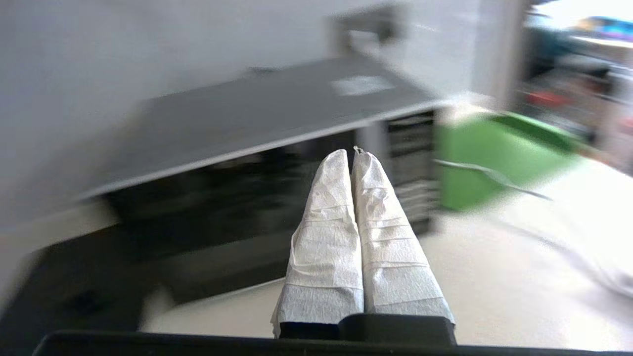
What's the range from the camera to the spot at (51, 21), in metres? It's about 0.647 metres away.
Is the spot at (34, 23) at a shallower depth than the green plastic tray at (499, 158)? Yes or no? Yes.
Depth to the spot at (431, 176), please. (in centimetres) Roughly 51.6 centimetres from the viewpoint.
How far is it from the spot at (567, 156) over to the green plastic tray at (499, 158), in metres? roughly 0.147 metres
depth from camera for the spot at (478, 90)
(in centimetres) Approximately 103.0 centimetres.
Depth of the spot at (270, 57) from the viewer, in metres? Depth: 0.799 metres.
